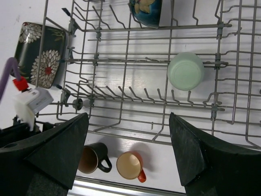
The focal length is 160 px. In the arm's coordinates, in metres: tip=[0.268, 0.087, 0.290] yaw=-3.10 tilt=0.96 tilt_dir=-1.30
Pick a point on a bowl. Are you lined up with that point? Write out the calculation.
Bowl: at (144, 10)
Going straight down, the gripper lands at: (165, 109)
Error right in the picture: about -0.027 m
Error up in the picture: about 0.204 m
Picture right, in the arm's axes = (cos(yaw), sin(yaw)) = (cos(-3.10), sin(-3.10)) = (-0.999, -0.042)
Picture up, in the arm's axes = (-sin(yaw), cos(yaw)) = (0.042, -0.999)
Move = error right * picture right + error up * picture up = -0.027 * (-0.999, -0.042) + 0.204 * (0.042, -0.999) = (0.036, -0.203) m
Target = tip + move = (0.268, 0.087) + (0.036, -0.203) = (0.304, -0.116) m
Length of the move = sqrt(0.036^2 + (-0.203)^2) = 0.206 m
Lined up (within 0.02 m)? 0.206 >= 0.02, so no
